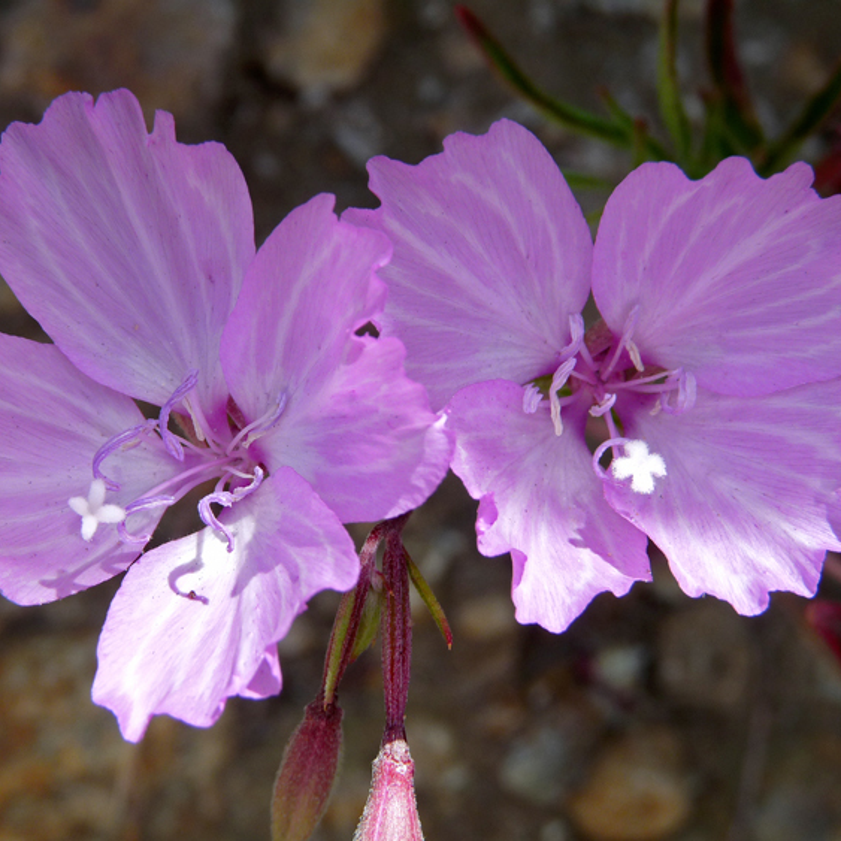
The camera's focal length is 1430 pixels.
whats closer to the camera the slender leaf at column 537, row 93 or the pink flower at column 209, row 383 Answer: pink flower
